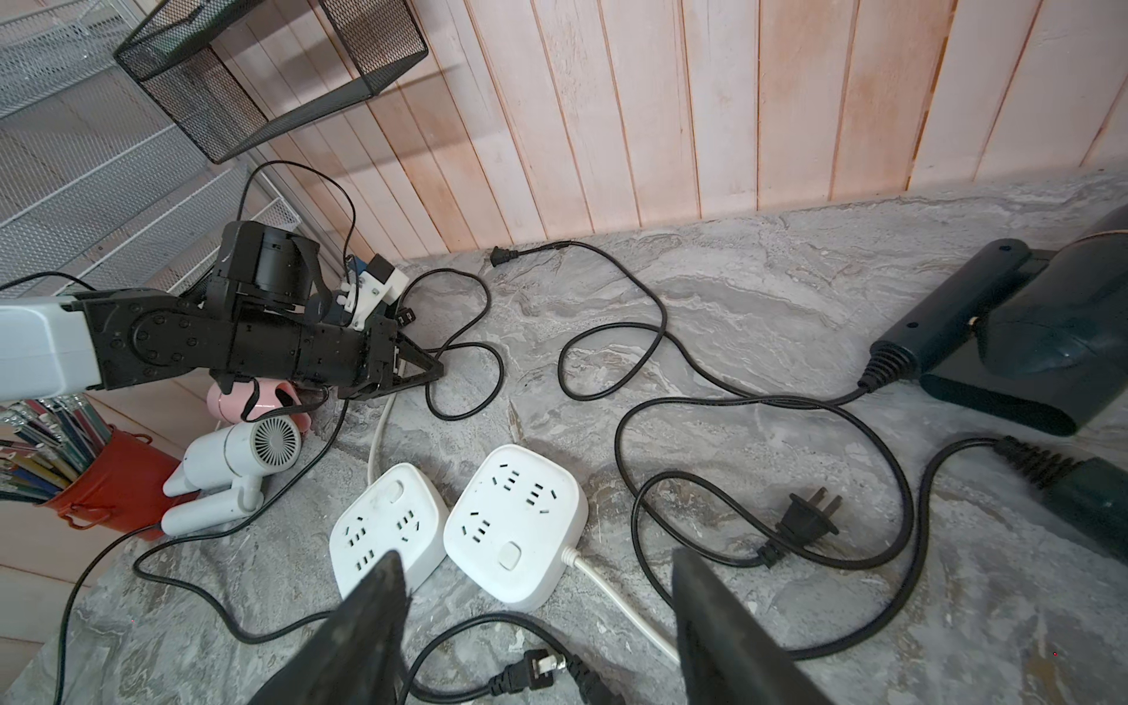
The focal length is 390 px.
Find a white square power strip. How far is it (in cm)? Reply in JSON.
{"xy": [519, 515], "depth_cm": 30.5}
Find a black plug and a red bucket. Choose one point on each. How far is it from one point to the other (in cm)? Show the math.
Black plug: at (526, 674), depth ~ 25.0 cm
Red bucket: at (115, 497), depth ~ 45.5 cm
Offset across the image ~ 48.4 cm
Depth offset = 45.5 - 25.0 = 20.5 cm
Straight-line distance = sqrt(offset across the image**2 + depth offset**2) = sqrt(48.4**2 + 20.5**2) = 52.6 cm
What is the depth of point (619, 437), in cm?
34.5
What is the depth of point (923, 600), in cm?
21.8
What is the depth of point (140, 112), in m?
0.545
